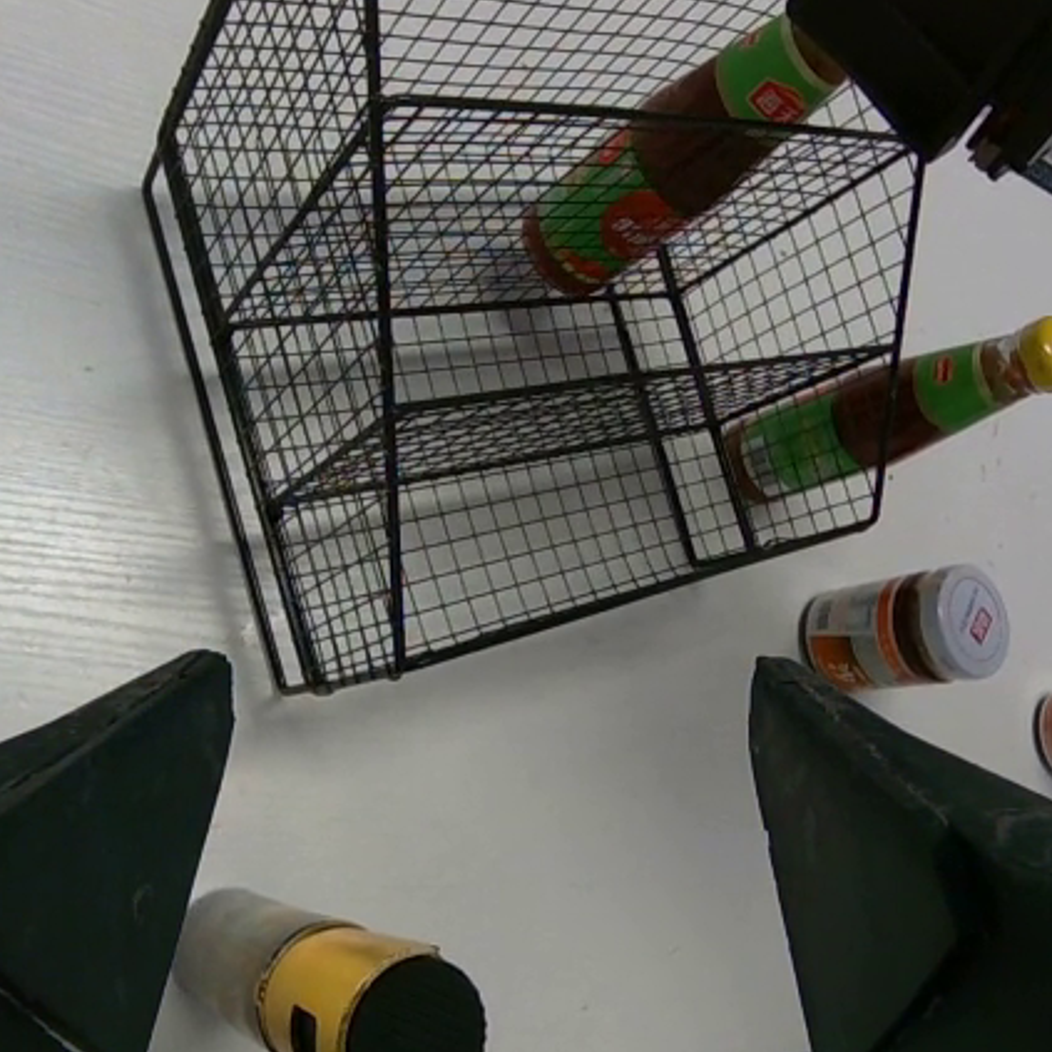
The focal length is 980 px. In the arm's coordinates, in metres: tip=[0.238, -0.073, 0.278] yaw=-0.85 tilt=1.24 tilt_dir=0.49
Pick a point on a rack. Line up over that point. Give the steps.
Rack: at (491, 332)
Going straight down, the gripper lands at: (112, 770)
Error right in the image: about 0.153 m
Error up in the image: about 0.224 m
Image right, in the arm's axes = (cos(yaw), sin(yaw)) = (cos(-0.85), sin(-0.85)) = (0.660, -0.751)
Image up, in the arm's axes = (-sin(yaw), cos(yaw)) = (0.751, 0.660)
Move = error right * image right + error up * image up = 0.153 * (0.660, -0.751) + 0.224 * (0.751, 0.660) = (0.269, 0.033) m
Target = tip + move = (0.238, -0.073) + (0.269, 0.033) = (0.507, -0.040) m
Length of the move = sqrt(0.269^2 + 0.033^2) = 0.271 m
Lined up before moving (within 0.02 m)? 0.271 >= 0.02, so no
